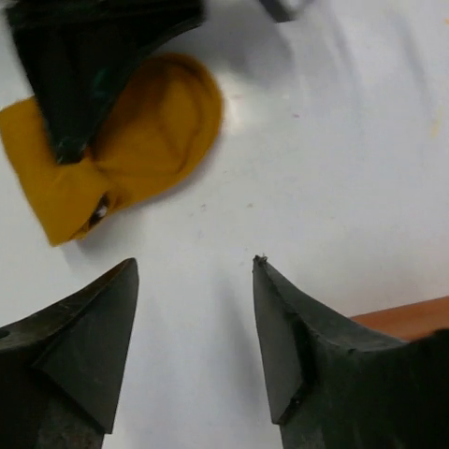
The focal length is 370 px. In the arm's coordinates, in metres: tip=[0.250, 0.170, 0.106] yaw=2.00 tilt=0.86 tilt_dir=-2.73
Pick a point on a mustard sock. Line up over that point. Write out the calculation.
Mustard sock: at (166, 126)
Going straight down, the gripper lands at: (197, 247)
Gap right in the image ≈ -0.022 m
Gap up in the image ≈ 0.080 m
Image right, in the arm's axes = (cos(yaw), sin(yaw)) = (cos(2.00), sin(2.00)) = (-0.416, 0.909)
Image up, in the arm's axes = (-sin(yaw), cos(yaw)) = (-0.909, -0.416)
Move = gap right × image right + gap up × image up = -0.022 × (-0.416, 0.909) + 0.080 × (-0.909, -0.416) = (-0.064, -0.053) m
Goal = tip + move = (0.250, 0.170) + (-0.064, -0.053) = (0.186, 0.117) m
Distance to move = √((-0.064)² + (-0.053)²) = 0.083 m
Lined up to begin with (within 0.02 m)? 0.083 ≥ 0.02, so no
